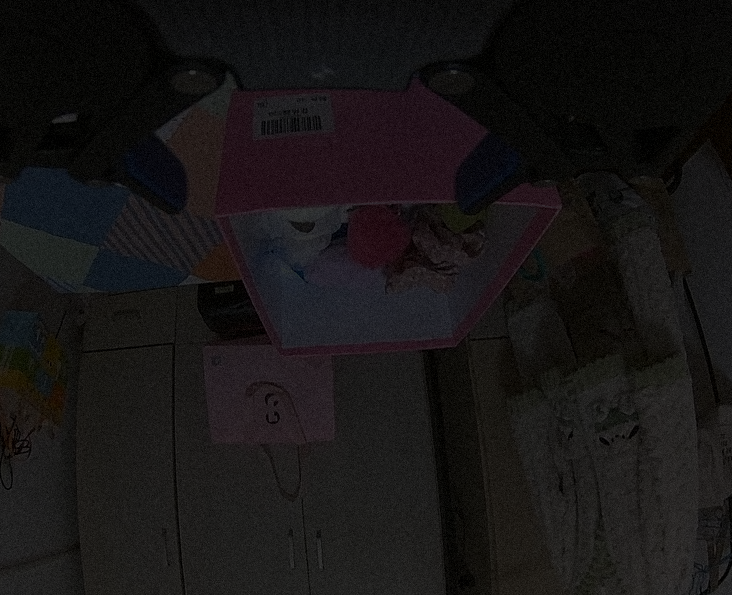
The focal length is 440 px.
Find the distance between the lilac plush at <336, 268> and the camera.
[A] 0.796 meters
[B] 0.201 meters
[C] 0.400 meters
[C] 0.400 meters
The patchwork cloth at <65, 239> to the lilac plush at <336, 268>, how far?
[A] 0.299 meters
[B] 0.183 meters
[A] 0.299 meters
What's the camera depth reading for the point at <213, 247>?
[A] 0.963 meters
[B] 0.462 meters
[B] 0.462 meters
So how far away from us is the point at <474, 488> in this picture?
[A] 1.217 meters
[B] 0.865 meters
[A] 1.217 meters
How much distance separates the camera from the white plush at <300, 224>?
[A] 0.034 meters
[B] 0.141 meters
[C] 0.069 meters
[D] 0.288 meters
[D] 0.288 meters
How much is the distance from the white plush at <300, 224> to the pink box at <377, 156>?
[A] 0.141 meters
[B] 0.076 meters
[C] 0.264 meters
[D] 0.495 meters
[B] 0.076 meters
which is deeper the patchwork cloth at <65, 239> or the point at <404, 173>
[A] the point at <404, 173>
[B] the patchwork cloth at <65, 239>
[B] the patchwork cloth at <65, 239>
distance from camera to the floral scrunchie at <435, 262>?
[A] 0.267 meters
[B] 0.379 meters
[B] 0.379 meters
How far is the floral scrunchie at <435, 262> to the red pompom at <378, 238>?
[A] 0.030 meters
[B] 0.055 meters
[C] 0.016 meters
[B] 0.055 meters
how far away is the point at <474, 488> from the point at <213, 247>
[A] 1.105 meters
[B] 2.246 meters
[A] 1.105 meters
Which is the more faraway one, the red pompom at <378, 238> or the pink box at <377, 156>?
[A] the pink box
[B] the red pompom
[B] the red pompom
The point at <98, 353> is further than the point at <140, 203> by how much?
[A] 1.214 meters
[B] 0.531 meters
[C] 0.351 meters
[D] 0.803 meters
[D] 0.803 meters
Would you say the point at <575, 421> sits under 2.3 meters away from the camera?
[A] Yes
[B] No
[A] Yes
